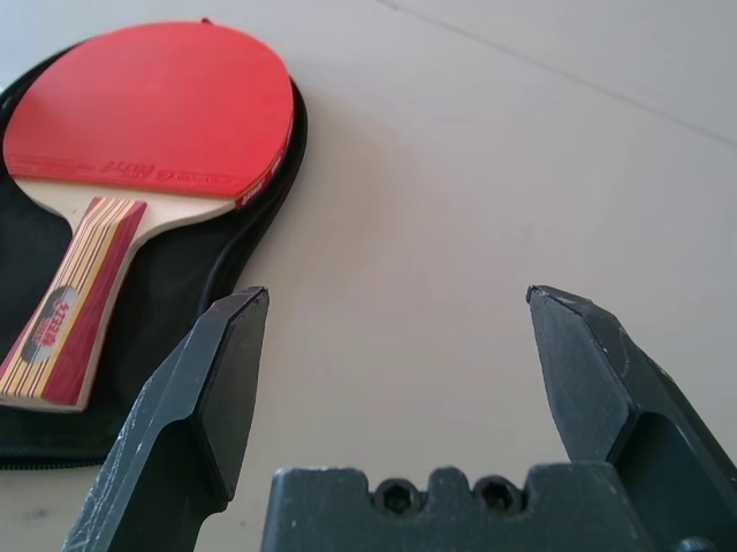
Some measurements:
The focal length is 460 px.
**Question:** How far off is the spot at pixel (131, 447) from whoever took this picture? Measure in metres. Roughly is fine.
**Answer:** Around 0.07m.

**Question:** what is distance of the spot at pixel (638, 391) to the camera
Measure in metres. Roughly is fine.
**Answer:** 0.08m, roughly.

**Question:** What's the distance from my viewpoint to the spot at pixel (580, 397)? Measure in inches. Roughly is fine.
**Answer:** Its depth is about 4in.

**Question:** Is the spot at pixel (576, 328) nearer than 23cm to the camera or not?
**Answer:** yep

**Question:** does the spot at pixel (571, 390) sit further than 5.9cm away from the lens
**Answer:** yep

